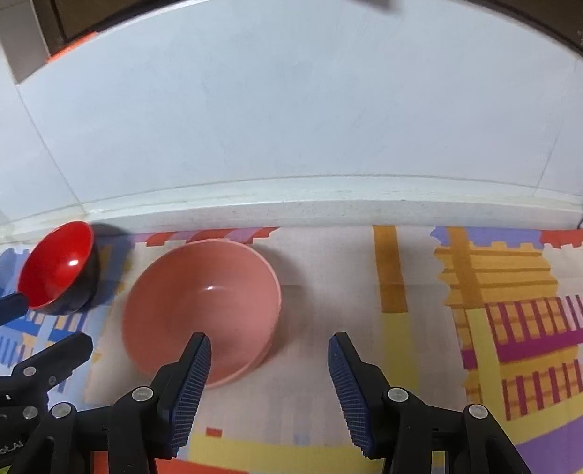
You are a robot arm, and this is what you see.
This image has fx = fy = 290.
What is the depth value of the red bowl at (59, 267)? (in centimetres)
26.7

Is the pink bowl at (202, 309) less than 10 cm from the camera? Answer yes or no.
no

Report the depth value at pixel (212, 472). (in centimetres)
15.4

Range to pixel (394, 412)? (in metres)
0.067

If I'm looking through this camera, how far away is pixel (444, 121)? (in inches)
8.8

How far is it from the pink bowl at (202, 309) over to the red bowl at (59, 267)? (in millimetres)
210

